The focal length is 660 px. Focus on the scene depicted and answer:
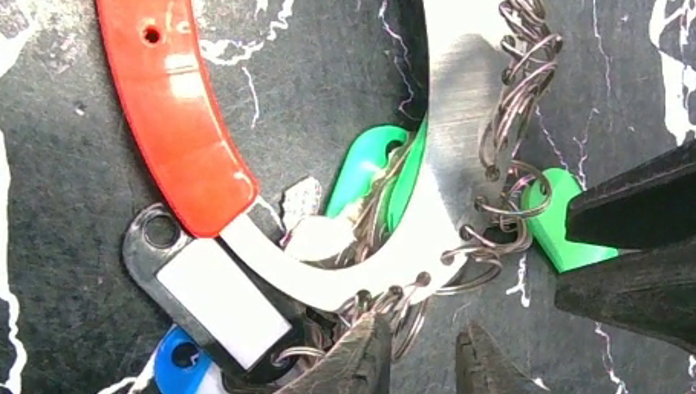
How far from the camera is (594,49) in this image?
0.19 meters

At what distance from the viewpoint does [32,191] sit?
0.14 meters

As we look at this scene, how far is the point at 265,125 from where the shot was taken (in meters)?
0.15

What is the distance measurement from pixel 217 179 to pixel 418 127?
54mm

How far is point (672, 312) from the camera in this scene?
0.13 m

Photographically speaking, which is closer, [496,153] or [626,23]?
[496,153]

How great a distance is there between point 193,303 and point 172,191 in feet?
0.08

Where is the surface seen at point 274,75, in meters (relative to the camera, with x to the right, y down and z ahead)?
(-0.016, -0.027, 0.155)

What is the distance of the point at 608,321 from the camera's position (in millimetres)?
136

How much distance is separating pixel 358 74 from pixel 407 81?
1.3 cm

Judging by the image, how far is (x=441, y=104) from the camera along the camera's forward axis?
164 millimetres

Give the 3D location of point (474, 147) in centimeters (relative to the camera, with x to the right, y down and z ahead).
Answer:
(3.2, -1.2, 16.5)

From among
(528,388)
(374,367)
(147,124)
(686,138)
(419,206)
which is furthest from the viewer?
(686,138)

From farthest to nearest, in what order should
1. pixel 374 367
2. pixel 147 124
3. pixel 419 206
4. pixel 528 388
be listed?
pixel 419 206
pixel 147 124
pixel 374 367
pixel 528 388

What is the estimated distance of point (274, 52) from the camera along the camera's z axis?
15.4 centimetres

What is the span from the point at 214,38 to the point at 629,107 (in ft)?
0.42

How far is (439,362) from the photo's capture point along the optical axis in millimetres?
182

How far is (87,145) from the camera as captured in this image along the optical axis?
14.1 cm

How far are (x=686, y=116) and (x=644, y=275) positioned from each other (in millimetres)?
112

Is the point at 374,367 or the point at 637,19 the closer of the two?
the point at 374,367

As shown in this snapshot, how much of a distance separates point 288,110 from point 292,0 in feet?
0.08

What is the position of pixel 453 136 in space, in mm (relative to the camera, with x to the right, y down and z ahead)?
(27, -15, 164)

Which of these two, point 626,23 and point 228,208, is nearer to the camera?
point 228,208
